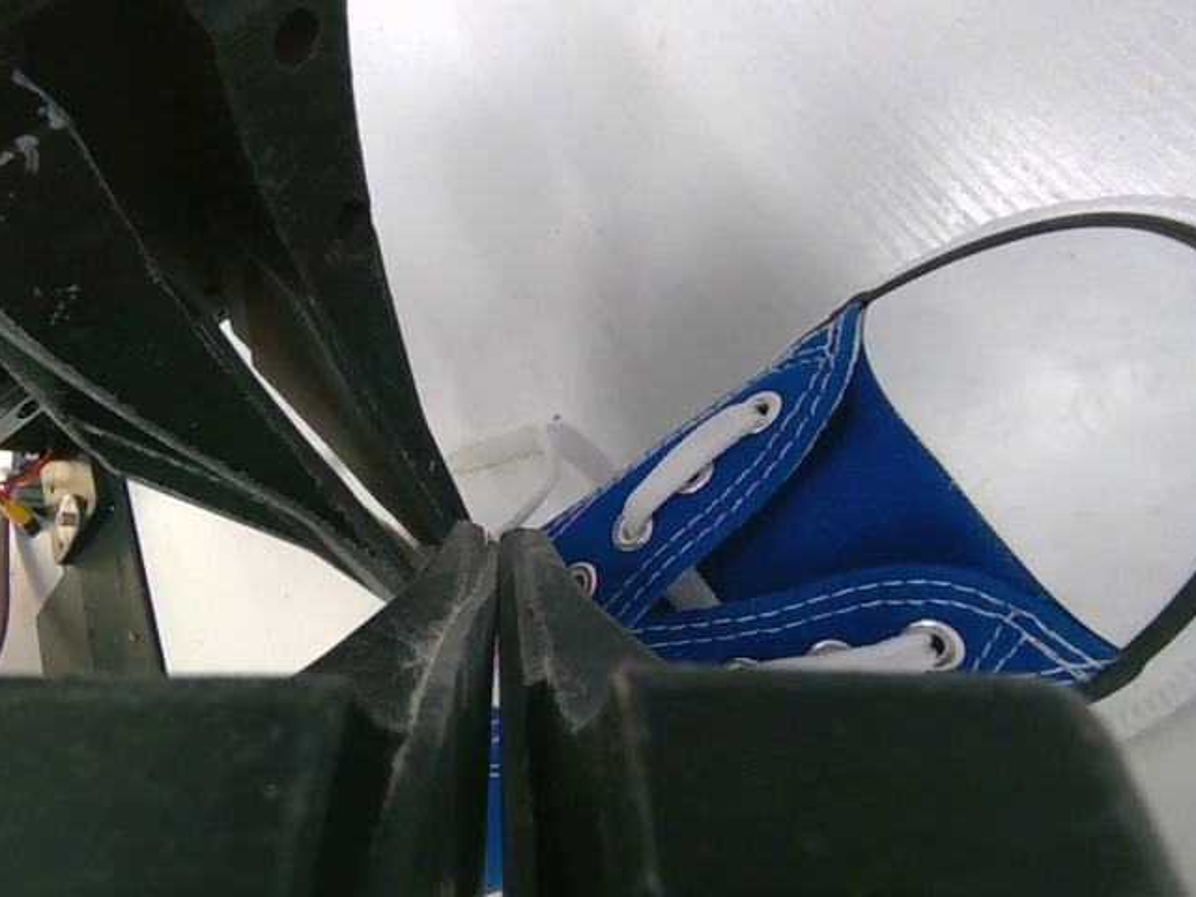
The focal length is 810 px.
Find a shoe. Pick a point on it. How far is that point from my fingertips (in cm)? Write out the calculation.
Where the fingertips would meet: pixel (497, 544), depth ~ 14.9 cm
Shoe: pixel (987, 494), depth ~ 12.8 cm
Forward = object depth - fingertip depth = 12.8 - 14.9 = -2.1 cm
Right of the fingertips ~ 7.9 cm
Down from the fingertips ~ -1.0 cm
Straight-line distance = sqrt(forward**2 + right**2 + down**2) = sqrt((-2.1)**2 + 7.9**2 + (-1.0)**2) = 8.2 cm
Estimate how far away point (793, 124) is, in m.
0.20
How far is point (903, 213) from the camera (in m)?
0.18
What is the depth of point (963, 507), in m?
0.13
